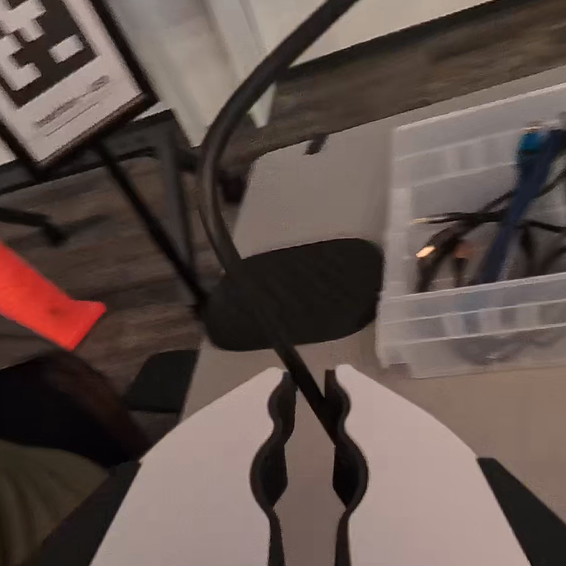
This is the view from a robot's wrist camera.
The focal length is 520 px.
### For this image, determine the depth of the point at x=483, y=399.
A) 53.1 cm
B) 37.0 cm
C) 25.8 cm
B

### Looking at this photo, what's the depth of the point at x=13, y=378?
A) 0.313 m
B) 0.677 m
B

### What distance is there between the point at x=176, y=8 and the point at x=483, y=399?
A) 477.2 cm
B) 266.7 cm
B

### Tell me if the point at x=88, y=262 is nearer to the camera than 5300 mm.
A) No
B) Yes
B

